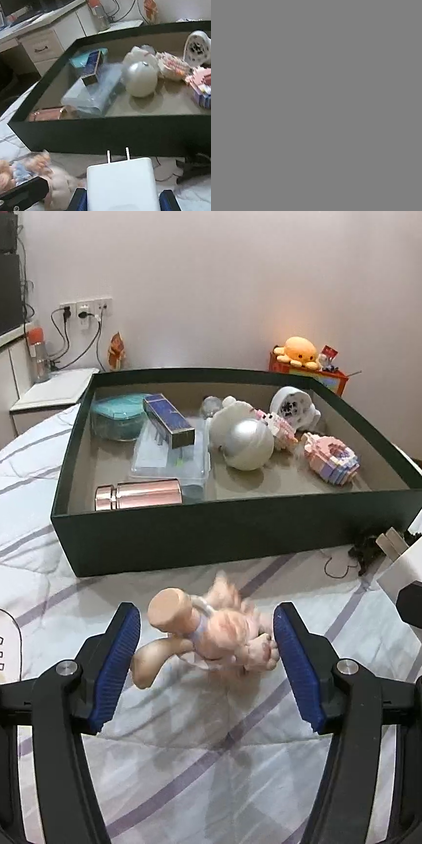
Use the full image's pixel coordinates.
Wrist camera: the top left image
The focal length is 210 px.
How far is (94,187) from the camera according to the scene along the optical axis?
111 millimetres

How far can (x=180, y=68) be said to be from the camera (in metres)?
0.265

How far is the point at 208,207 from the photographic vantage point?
0.472 ft

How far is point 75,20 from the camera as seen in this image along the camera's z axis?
4.188 ft

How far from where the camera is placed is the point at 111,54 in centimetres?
40.1

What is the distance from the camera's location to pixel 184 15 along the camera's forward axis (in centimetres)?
126.3

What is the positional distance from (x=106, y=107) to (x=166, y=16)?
1.285 metres

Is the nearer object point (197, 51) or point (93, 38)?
point (197, 51)

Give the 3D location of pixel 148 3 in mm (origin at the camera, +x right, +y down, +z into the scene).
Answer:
(254, -662, 1223)

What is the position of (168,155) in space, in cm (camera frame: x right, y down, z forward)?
(6.2, 4.8, 19.6)

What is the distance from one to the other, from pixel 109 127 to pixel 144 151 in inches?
1.76

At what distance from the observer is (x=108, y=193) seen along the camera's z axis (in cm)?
10.6

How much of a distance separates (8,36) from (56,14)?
0.397 meters

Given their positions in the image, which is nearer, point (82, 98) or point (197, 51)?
point (82, 98)

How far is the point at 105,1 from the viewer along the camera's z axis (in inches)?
56.21

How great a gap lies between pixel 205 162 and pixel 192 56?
0.614 ft

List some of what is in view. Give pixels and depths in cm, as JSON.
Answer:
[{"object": "white plug-in charger", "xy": [123, 203], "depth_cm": 10.0}]

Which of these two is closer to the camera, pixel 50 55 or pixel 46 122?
pixel 46 122
